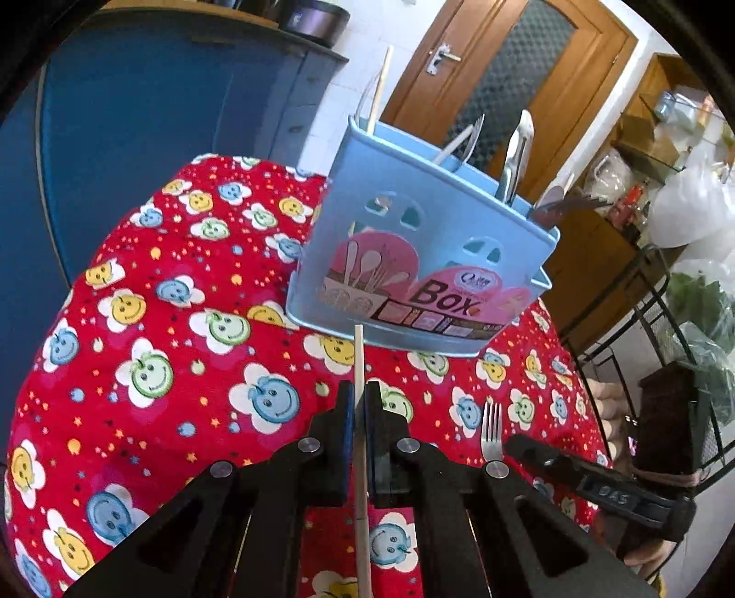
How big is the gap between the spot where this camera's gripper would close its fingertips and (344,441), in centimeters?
5.5

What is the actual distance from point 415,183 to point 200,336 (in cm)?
14.8

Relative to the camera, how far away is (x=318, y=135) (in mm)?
1193

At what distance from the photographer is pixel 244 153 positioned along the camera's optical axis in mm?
739

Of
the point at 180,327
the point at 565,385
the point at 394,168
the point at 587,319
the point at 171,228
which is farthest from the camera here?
the point at 587,319

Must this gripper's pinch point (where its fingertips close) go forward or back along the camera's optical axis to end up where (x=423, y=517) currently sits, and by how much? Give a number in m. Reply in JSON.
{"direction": "back", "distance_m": 0.083}

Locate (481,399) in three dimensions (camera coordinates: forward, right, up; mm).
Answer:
(217, 101, -71)

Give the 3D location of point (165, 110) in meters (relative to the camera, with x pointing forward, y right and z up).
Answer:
(0.326, -0.366, 0.382)

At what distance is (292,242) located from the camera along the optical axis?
0.849 ft

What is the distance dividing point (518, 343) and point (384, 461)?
1.004 feet

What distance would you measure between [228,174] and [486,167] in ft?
4.121

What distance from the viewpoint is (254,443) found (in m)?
0.131

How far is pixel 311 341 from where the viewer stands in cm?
18.0

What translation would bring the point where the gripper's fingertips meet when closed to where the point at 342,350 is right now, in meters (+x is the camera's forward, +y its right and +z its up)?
(0.053, -0.012, 0.012)

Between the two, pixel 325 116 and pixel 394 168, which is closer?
pixel 394 168

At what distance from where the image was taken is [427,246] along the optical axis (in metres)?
0.153

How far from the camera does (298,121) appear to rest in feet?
3.206

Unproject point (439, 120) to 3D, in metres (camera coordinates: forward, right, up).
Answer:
(1.025, 0.351, 0.874)

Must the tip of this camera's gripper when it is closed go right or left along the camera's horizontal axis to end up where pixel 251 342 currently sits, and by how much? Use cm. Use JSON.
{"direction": "left", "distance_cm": 6.7}

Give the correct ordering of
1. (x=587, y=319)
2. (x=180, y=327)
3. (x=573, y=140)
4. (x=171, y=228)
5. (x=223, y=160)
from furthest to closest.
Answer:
(x=573, y=140)
(x=587, y=319)
(x=223, y=160)
(x=171, y=228)
(x=180, y=327)

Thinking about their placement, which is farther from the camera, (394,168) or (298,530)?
(394,168)

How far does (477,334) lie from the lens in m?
0.231

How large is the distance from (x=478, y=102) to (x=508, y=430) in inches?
52.13

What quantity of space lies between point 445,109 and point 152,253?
129.8cm

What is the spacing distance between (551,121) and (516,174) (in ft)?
4.291

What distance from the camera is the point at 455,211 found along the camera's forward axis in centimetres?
13.6

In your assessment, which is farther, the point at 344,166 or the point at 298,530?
the point at 344,166
